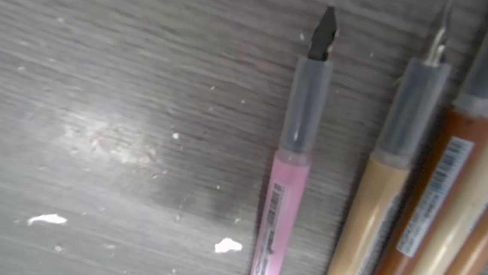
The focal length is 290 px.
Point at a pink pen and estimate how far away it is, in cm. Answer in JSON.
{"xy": [313, 73], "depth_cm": 8.8}
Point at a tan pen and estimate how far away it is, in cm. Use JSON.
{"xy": [373, 208], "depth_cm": 9.8}
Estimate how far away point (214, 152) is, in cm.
10.4
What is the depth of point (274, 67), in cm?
9.2
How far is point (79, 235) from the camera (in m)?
0.122
